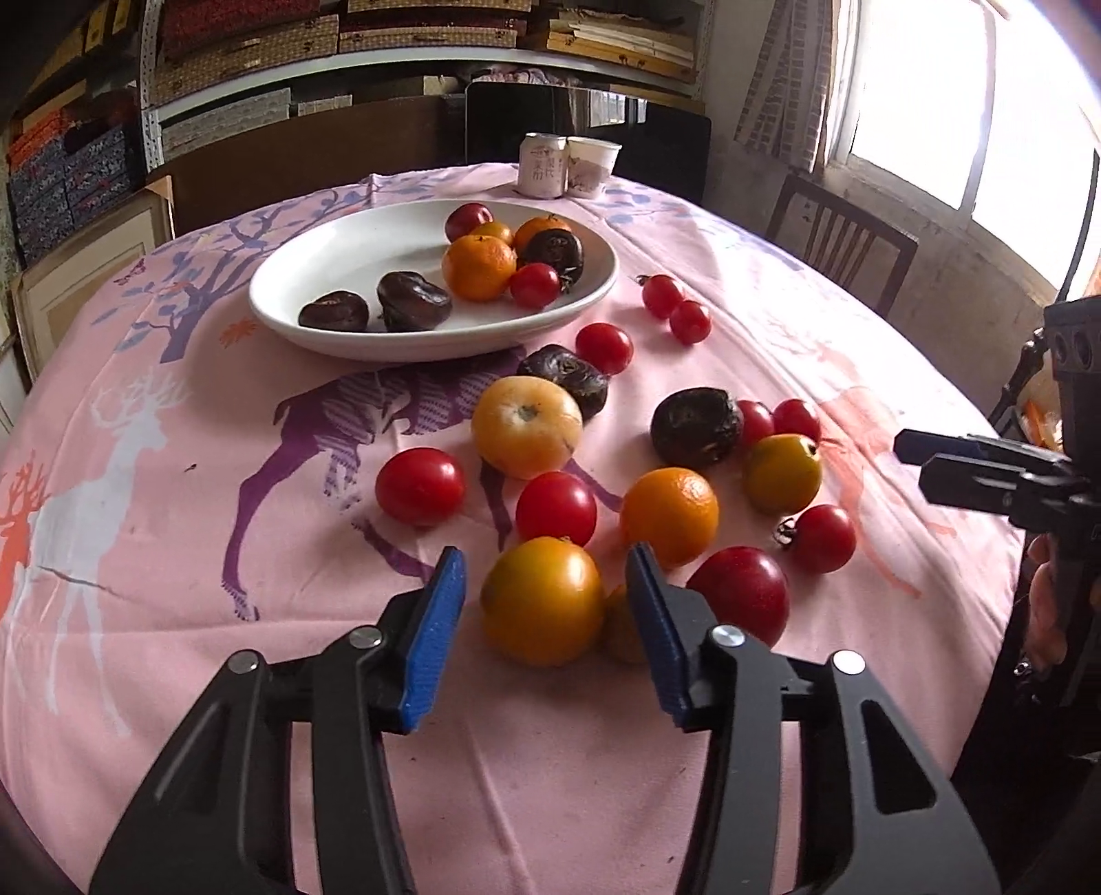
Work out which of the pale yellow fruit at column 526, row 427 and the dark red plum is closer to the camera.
dark red plum
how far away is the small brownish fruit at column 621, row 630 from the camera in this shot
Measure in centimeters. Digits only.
11.8
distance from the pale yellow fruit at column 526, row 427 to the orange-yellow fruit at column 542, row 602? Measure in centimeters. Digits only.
7.0
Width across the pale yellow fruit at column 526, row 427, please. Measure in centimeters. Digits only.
4.2
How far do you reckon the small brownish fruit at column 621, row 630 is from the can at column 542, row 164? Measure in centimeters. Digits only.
54.4
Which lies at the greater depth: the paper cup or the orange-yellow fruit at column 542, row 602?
paper cup
